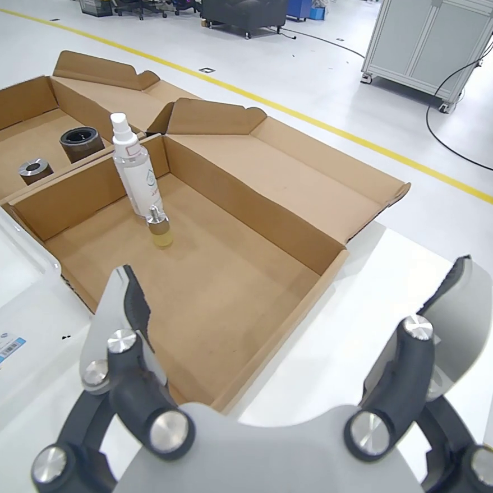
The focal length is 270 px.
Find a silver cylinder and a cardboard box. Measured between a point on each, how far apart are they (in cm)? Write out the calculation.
Silver cylinder: at (35, 169), depth ≈ 34.7 cm
Cardboard box: at (265, 206), depth ≈ 35.2 cm
Offset in the image plane ≈ 31.5 cm
Depth offset = 35.2 − 34.7 = 0.5 cm
Distance = √(offset in the image plane² + depth offset²) = √(31.5² + 0.5²) = 31.5 cm
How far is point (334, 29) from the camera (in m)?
4.366
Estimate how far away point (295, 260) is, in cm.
36.6
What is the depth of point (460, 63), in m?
2.175
